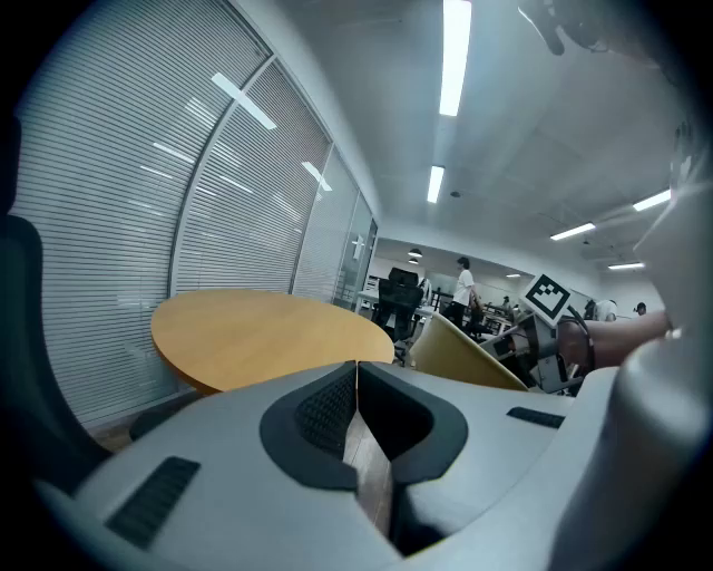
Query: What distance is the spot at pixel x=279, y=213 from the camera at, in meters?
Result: 1.400 meters
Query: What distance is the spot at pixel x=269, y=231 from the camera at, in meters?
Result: 1.348 meters
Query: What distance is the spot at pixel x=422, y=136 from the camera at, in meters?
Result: 2.143 meters
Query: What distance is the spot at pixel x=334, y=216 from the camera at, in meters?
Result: 2.437 meters
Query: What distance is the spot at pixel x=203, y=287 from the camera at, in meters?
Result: 0.881 meters
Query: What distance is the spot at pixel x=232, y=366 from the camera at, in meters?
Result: 0.317 meters
